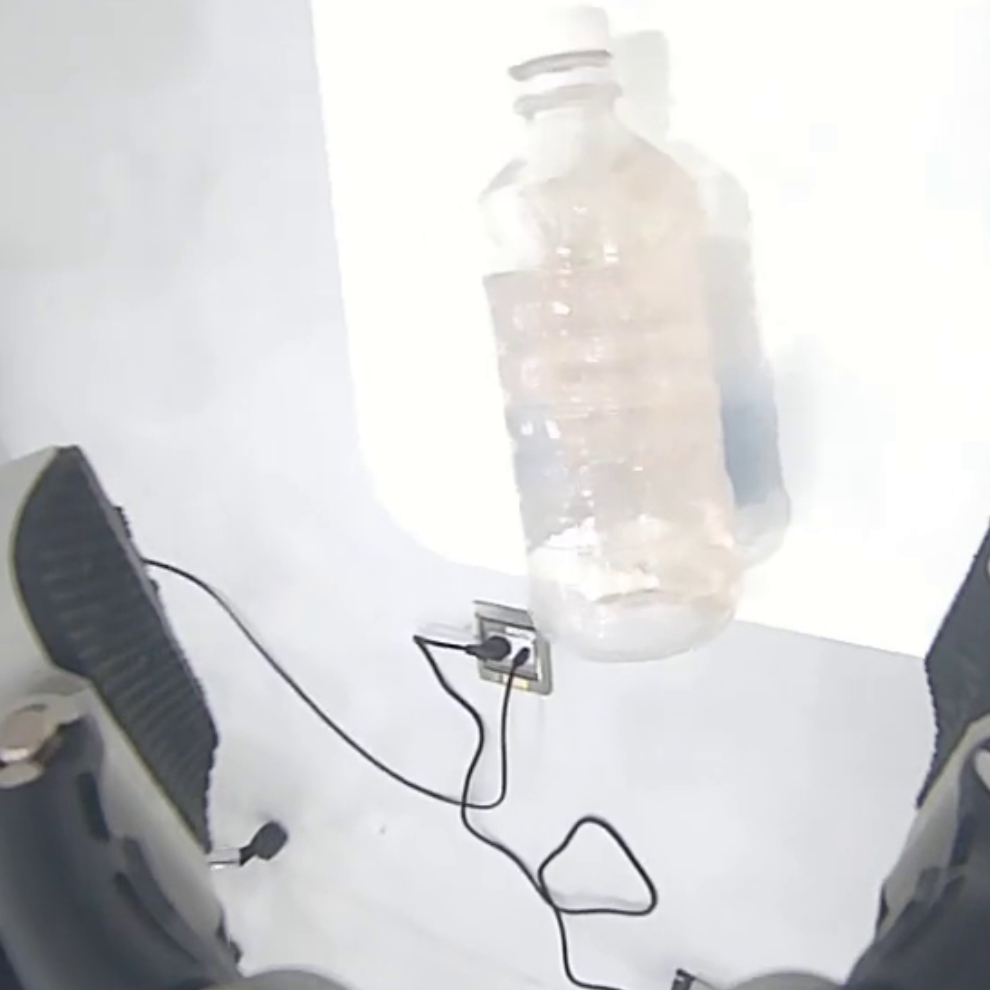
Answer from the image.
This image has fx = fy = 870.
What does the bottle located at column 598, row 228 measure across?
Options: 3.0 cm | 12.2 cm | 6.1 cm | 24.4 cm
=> 6.1 cm
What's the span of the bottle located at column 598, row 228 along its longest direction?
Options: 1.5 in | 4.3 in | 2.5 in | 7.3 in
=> 7.3 in
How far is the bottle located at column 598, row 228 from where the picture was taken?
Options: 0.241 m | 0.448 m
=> 0.241 m
